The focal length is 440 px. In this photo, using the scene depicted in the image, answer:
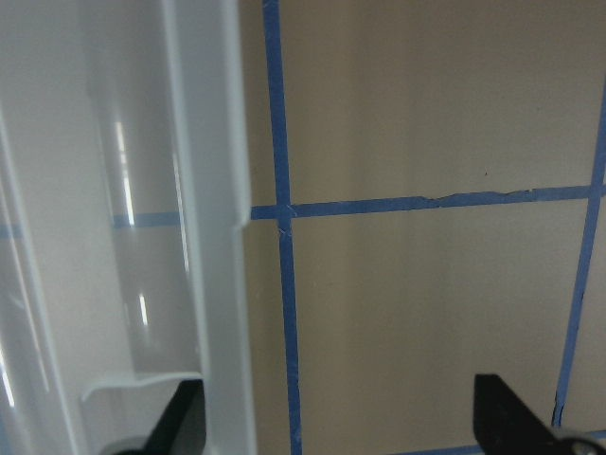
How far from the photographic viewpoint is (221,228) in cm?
32.0

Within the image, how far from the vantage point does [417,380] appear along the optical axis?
37.7 centimetres

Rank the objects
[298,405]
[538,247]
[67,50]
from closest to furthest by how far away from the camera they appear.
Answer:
1. [67,50]
2. [538,247]
3. [298,405]

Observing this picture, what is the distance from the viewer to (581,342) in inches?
14.98

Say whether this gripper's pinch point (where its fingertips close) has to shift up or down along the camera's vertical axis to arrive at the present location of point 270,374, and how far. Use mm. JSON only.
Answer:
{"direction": "down", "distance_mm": 64}

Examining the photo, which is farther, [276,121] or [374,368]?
[374,368]

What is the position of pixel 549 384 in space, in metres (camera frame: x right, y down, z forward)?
(0.219, 0.140, 0.392)

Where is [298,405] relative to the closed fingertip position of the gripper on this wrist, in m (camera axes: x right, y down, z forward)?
(-0.017, 0.093, 0.214)

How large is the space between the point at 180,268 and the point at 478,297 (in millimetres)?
236

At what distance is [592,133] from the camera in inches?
12.67

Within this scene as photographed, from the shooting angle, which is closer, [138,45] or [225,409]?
[138,45]

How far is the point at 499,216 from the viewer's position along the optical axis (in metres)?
0.336

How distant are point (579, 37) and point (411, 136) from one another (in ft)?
0.430

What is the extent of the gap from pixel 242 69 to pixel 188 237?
12.3cm

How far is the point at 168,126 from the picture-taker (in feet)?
0.965

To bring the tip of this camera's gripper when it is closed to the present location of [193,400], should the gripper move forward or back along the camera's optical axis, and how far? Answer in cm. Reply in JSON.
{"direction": "back", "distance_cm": 2.9}

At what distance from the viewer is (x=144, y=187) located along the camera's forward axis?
30.5 centimetres

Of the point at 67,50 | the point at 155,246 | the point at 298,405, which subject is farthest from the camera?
the point at 298,405

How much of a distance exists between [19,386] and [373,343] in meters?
0.284

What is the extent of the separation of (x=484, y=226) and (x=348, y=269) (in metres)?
0.109

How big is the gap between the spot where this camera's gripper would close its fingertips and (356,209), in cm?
18.0

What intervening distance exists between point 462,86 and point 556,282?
0.180 metres

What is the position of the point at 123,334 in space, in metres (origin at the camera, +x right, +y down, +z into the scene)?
(-0.140, 0.082, 0.339)

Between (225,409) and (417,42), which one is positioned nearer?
(417,42)

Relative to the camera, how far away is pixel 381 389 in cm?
37.7

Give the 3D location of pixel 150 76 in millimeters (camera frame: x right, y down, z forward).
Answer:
(-100, -97, 283)

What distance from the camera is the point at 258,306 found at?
34.2 cm
